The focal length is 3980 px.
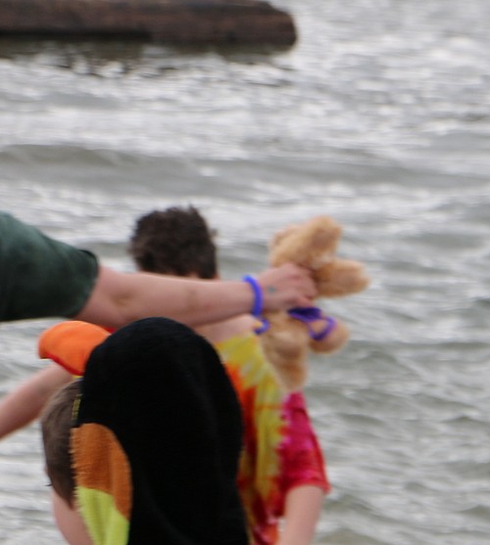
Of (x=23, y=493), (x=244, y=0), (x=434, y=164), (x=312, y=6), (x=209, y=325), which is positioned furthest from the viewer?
(x=312, y=6)

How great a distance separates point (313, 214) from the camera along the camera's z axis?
81.2 ft

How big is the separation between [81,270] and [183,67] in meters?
23.9

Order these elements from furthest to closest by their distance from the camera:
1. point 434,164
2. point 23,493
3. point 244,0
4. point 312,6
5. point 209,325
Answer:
point 312,6 → point 244,0 → point 434,164 → point 23,493 → point 209,325

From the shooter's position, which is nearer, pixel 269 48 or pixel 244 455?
pixel 244 455

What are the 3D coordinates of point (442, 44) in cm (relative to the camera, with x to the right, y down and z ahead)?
(186, -215, 3757)

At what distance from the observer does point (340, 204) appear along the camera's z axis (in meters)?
25.6

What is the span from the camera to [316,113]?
30.5 meters

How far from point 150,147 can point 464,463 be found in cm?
991

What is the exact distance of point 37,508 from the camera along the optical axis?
15.7 m

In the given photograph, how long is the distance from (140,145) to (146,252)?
673 inches

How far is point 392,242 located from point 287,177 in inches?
101

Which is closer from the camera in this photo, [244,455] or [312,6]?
[244,455]

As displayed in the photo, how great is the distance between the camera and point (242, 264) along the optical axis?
22.0 m

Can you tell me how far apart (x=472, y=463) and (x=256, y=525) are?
22.2 ft

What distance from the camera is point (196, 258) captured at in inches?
400

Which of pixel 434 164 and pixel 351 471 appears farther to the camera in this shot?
pixel 434 164

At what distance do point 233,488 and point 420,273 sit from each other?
17.3m

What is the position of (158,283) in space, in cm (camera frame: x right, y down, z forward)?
(-20, 2, 916)

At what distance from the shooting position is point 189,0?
111ft

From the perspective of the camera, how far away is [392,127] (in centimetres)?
3014

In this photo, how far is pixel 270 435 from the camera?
10704 millimetres

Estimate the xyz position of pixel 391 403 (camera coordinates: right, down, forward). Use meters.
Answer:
(0.70, 0.63, 18.95)
